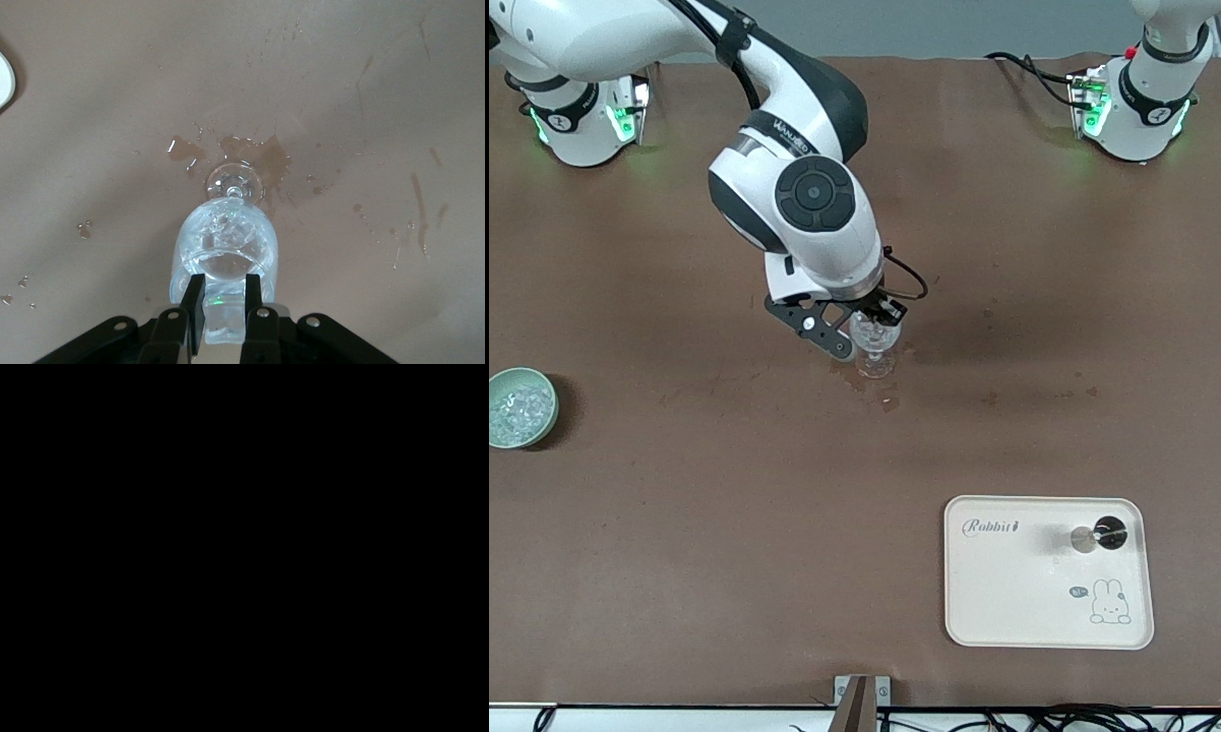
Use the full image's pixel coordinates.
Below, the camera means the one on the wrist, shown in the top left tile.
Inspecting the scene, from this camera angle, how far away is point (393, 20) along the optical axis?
0.989 ft

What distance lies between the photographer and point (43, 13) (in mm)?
303

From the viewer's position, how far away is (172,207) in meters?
0.369

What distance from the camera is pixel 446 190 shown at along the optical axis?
35.7cm

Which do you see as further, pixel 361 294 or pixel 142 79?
pixel 361 294

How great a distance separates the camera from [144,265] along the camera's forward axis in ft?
1.300

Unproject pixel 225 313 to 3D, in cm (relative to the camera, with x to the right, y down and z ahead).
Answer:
(-1.0, 6.7, 15.1)

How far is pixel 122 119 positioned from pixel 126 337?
0.282 metres

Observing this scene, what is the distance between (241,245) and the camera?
7.39 inches

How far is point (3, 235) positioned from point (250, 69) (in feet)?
1.255

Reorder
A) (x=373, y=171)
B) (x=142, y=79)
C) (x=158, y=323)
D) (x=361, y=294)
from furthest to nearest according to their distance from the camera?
(x=361, y=294) → (x=373, y=171) → (x=142, y=79) → (x=158, y=323)

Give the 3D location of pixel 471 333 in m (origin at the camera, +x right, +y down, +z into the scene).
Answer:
(0.331, 0.218, 0.424)

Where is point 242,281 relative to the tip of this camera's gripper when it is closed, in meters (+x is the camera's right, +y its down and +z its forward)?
(0.010, -0.002, 0.007)

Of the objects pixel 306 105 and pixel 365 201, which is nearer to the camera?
pixel 306 105

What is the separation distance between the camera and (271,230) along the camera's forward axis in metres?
0.203

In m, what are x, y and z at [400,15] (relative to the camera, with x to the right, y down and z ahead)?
(0.161, -0.173, 0.300)

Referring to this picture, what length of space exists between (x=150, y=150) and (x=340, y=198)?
0.238 m

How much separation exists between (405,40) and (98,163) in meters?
0.371

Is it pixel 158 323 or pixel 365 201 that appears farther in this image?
pixel 365 201

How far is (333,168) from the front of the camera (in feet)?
1.152

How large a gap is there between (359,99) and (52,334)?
0.538 metres

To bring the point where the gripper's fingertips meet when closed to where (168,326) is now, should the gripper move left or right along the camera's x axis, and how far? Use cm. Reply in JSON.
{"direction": "left", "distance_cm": 1.8}

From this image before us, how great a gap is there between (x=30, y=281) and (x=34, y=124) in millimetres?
225

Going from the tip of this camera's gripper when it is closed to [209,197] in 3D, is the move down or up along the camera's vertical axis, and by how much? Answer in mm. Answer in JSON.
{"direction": "up", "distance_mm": 42}

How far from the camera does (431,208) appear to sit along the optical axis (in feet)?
1.198

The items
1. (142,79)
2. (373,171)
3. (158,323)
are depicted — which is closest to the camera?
(158,323)

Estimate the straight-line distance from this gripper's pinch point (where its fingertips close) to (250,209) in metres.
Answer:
0.063
